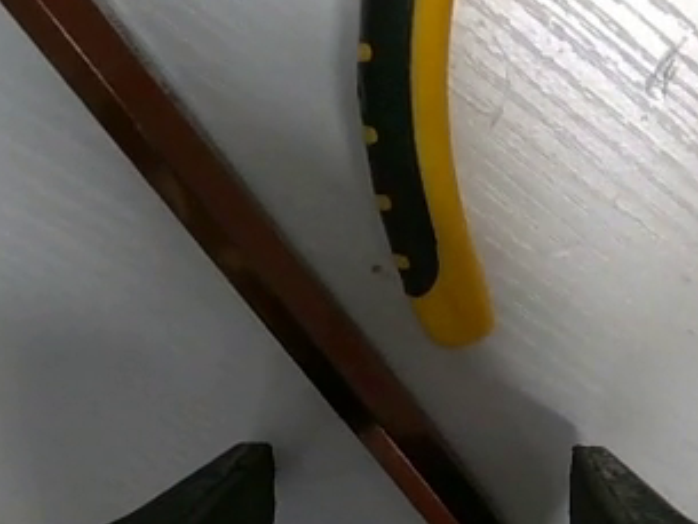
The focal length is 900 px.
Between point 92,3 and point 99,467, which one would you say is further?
point 99,467

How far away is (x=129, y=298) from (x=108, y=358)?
11mm

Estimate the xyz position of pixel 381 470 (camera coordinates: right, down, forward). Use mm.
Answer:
(6, 36, 151)

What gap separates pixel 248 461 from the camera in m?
0.136

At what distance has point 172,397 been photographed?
0.491ft

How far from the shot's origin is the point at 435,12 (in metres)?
0.122

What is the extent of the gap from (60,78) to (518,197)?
0.069 metres

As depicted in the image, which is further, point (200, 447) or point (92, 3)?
point (200, 447)

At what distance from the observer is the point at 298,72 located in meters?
0.136

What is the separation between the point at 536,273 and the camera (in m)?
0.142

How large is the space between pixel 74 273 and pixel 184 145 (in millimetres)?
29

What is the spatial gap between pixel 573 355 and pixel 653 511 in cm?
4.4

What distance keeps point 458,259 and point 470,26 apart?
0.034m

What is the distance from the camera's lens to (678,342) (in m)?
0.145

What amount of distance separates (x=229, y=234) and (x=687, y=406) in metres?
0.081

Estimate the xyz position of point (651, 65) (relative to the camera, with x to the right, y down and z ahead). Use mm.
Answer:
(45, -29, 134)

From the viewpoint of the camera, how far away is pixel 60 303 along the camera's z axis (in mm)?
146

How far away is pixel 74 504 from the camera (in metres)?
0.155

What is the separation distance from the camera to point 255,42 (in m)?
0.135

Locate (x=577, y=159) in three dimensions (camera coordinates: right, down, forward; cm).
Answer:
(3.5, -1.6, 13.8)
